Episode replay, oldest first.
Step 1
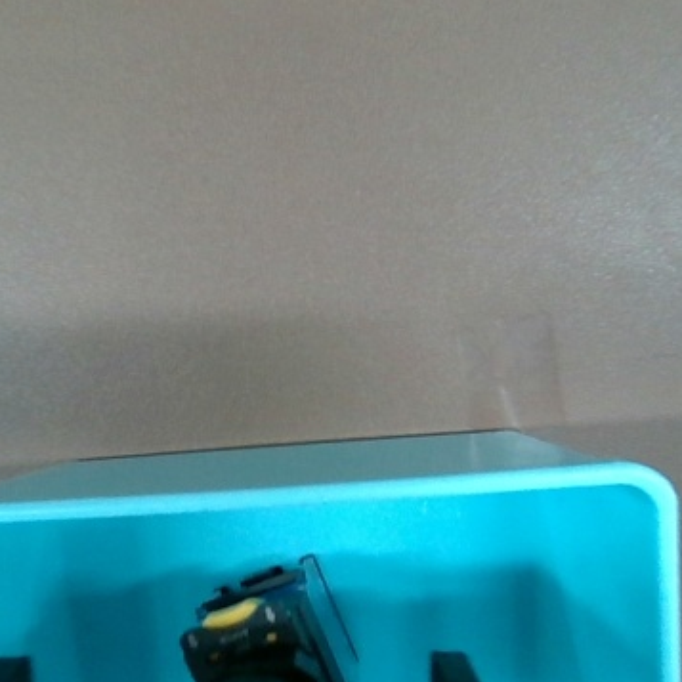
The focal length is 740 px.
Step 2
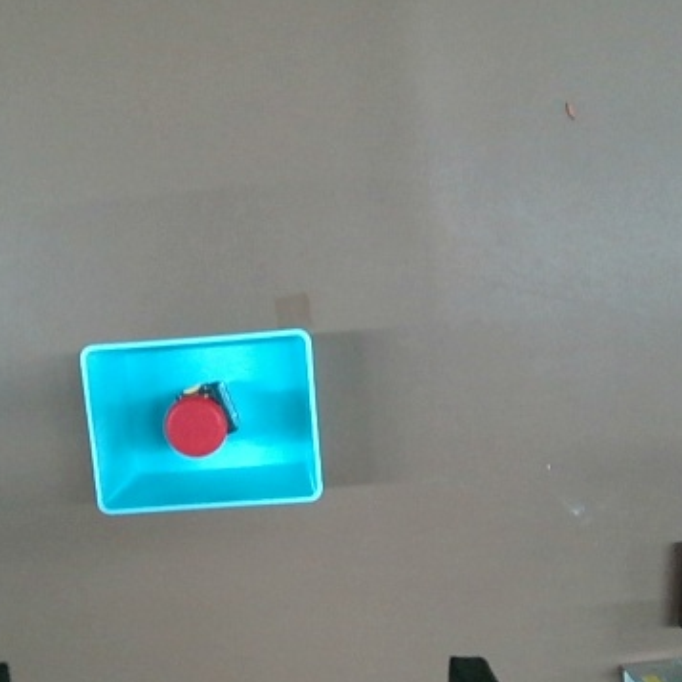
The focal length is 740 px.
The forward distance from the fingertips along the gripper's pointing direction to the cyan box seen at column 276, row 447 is 378 millimetres.
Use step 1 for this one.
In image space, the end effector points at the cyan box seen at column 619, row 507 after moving up.
